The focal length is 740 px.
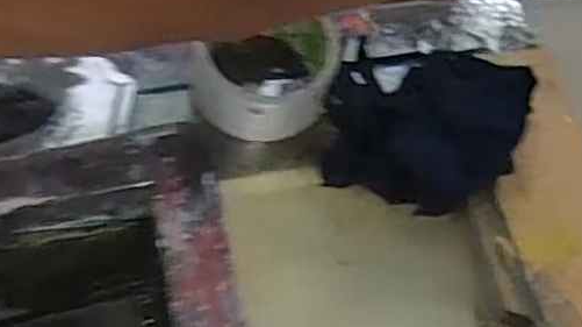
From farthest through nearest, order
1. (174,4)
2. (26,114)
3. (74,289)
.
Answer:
1. (26,114)
2. (74,289)
3. (174,4)

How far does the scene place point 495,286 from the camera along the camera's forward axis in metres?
0.45

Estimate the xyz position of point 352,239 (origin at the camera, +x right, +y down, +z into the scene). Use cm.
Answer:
(3.6, 4.5, 45.8)

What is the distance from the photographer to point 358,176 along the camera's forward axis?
1.451 ft

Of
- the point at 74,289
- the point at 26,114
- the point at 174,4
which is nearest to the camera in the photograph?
the point at 174,4

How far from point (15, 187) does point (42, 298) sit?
0.05 m

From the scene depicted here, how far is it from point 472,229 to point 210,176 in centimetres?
19.5

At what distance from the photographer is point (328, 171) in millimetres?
442

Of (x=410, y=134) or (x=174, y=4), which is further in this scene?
(x=410, y=134)

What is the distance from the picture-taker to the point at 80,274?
0.34 meters

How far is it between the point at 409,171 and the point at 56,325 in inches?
8.68

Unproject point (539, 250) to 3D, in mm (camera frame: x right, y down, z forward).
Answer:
(145, 51, 463)

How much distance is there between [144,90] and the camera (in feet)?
1.53

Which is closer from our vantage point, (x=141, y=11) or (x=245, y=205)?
(x=141, y=11)

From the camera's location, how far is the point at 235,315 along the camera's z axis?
1.003 feet

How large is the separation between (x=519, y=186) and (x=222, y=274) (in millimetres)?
241

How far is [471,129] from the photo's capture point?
455mm

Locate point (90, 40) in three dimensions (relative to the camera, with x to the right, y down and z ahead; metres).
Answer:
(-0.090, -0.055, 0.318)

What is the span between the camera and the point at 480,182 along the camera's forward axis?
1.504ft

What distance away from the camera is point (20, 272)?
0.34 m

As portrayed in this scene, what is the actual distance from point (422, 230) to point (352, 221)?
42mm

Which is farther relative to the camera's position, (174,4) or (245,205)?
(245,205)

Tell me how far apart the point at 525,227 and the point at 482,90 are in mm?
86
